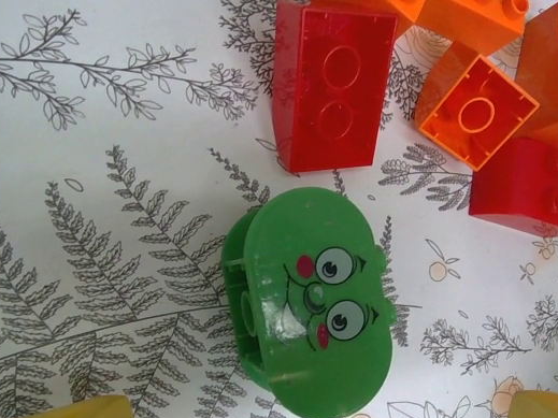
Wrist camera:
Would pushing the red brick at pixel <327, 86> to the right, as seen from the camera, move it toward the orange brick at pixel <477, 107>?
yes
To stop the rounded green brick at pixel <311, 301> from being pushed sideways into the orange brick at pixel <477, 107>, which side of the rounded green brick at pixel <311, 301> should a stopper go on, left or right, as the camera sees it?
right
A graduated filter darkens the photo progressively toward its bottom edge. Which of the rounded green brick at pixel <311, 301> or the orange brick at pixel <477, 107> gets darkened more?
the rounded green brick
